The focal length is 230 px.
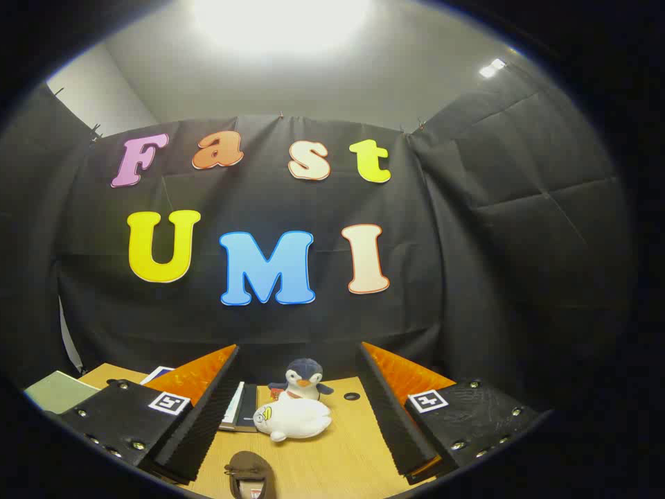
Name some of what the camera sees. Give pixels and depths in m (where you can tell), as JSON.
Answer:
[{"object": "penguin plush", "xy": [302, 380], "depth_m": 0.484}, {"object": "white plush toy", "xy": [293, 418], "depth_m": 0.375}, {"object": "brown shoe", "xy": [249, 475]}]

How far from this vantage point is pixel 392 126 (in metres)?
1.12

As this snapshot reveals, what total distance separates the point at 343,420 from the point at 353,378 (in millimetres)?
284

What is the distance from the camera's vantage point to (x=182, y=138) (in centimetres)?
80.4

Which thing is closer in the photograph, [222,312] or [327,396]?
[327,396]

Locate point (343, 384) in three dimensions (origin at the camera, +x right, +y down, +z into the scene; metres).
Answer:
(0.061, 0.571, 0.703)

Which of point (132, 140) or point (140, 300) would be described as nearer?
point (140, 300)

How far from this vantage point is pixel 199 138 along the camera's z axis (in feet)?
2.71

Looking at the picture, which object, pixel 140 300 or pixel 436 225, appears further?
pixel 436 225

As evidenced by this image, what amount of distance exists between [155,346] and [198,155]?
3.153 feet

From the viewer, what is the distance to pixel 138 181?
0.72 metres

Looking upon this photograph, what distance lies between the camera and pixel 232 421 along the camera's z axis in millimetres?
372

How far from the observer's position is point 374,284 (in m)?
0.85

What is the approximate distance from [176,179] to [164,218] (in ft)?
0.70

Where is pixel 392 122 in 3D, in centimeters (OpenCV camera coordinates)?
(38.5, -86.3, 112.5)

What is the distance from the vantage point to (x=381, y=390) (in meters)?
0.09

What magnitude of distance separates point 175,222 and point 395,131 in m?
1.18

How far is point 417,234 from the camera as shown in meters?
0.90
